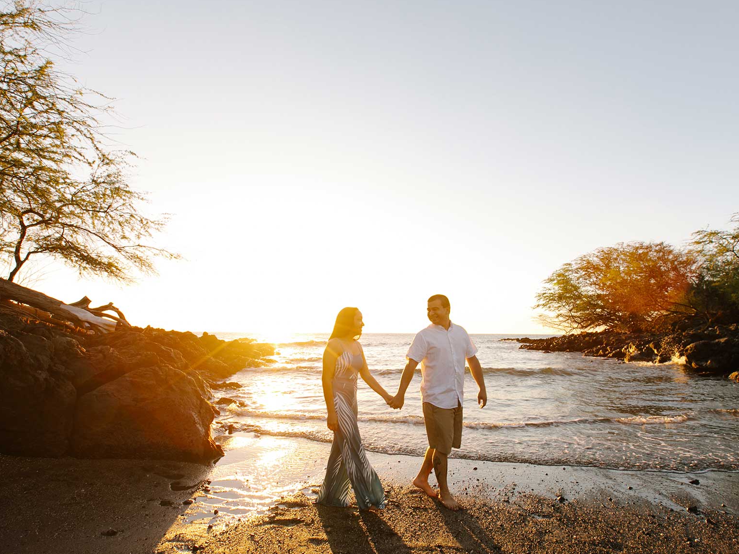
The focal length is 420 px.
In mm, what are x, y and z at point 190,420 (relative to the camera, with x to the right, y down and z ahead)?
(-2375, 1933, 5707)

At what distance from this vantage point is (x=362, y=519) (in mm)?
3892

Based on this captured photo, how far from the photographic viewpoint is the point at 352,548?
3283 mm

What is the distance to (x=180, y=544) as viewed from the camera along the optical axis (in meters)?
3.43

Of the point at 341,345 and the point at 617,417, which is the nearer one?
the point at 341,345

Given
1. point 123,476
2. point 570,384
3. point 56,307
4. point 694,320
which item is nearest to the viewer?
point 123,476

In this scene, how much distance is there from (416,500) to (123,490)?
3.08 metres

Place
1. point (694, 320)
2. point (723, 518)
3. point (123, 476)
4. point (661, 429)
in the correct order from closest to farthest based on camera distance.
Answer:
1. point (723, 518)
2. point (123, 476)
3. point (661, 429)
4. point (694, 320)

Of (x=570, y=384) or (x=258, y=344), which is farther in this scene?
(x=258, y=344)

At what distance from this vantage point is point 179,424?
5.62 meters

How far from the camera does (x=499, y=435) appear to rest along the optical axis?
732 cm

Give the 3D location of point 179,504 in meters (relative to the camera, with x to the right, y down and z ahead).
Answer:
(-1.90, 2.30, 4.27)

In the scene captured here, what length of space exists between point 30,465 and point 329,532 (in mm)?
3606

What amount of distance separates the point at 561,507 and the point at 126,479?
4.72 metres

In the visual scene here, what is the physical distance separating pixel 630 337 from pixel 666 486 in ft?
118

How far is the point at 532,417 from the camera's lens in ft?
29.7

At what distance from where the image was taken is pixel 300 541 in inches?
136

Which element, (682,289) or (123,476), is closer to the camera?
(123,476)

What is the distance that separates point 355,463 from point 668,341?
2635cm

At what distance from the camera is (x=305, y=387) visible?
14885mm

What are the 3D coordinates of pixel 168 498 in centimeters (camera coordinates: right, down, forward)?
(-207, 230, 439)

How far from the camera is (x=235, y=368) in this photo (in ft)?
68.5

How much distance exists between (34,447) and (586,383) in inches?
654
